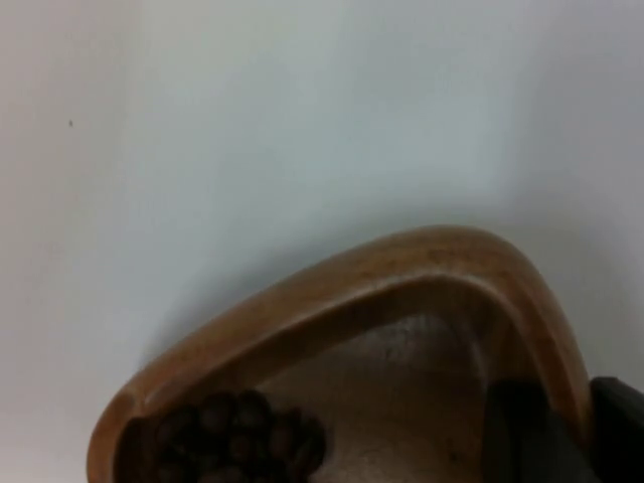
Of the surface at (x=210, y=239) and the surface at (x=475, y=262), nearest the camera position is the surface at (x=475, y=262).
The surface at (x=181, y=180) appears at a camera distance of 5.7 in.
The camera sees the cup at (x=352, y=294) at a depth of 4.5 in.
